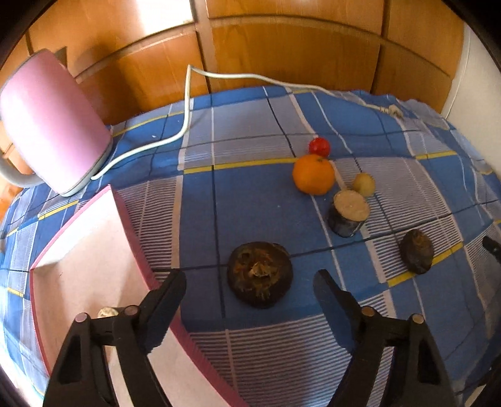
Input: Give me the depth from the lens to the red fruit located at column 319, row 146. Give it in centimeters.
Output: 19.1 cm
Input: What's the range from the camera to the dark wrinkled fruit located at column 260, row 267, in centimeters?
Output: 11.9 cm
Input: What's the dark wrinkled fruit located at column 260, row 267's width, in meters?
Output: 0.044 m
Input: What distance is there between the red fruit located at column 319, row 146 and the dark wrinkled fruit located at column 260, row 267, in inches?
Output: 5.9 in
